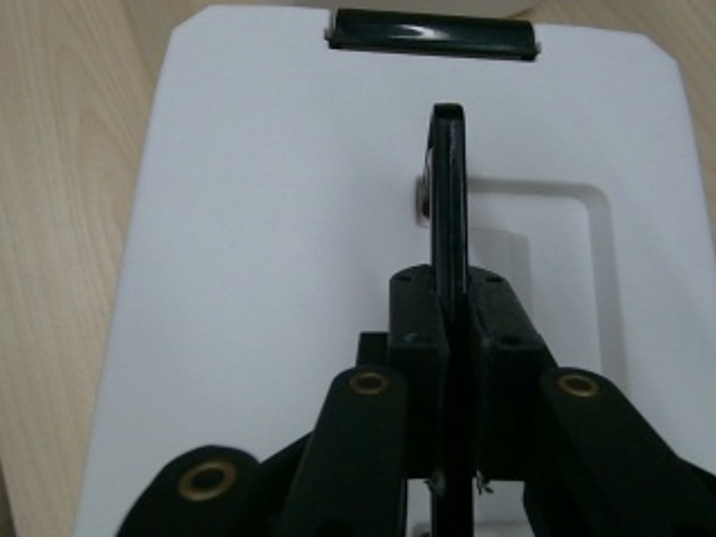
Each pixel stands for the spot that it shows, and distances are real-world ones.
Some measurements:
how far is it the point at x=567, y=258 to the point at x=88, y=166 22.2 cm.
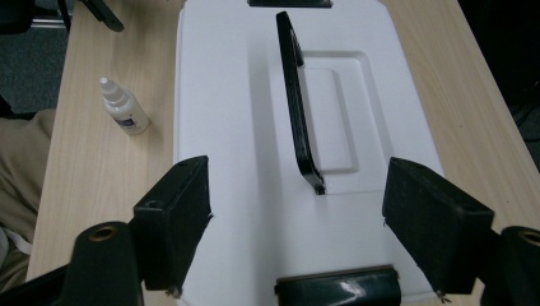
how far is it the point at x=205, y=32 to the point at x=238, y=156 10.6 cm.
